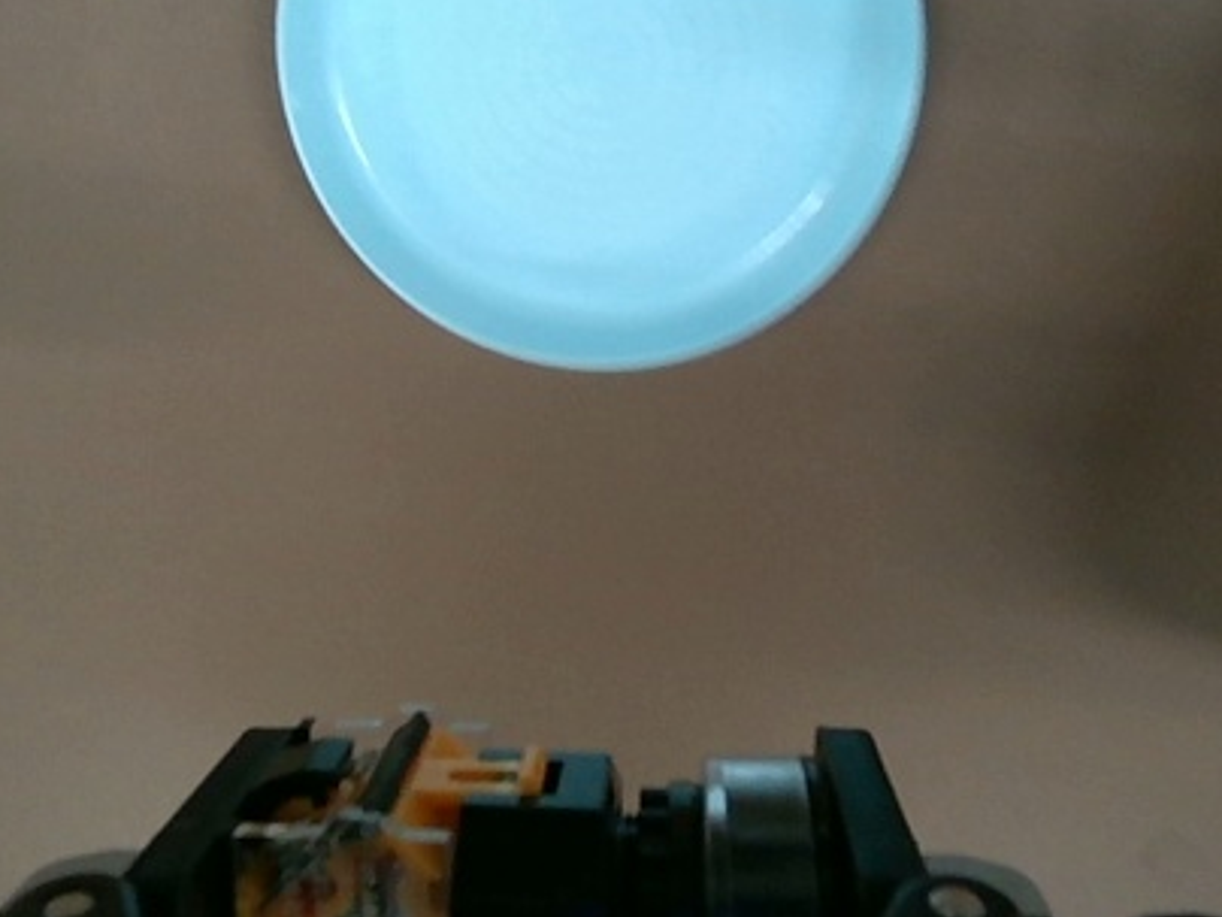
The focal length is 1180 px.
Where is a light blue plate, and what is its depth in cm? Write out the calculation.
Pixel: (600, 25)
Edge pixels: (279, 39), (924, 39)
Apparent size = 924 - 279 = 645 px
Actual size ≈ 18.6 cm
Depth = focal length · actual size / apparent size = 1180 · 18.6 / 645 = 34.0 cm
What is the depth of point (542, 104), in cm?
35.6
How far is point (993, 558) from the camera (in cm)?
42.8
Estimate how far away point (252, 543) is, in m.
0.425
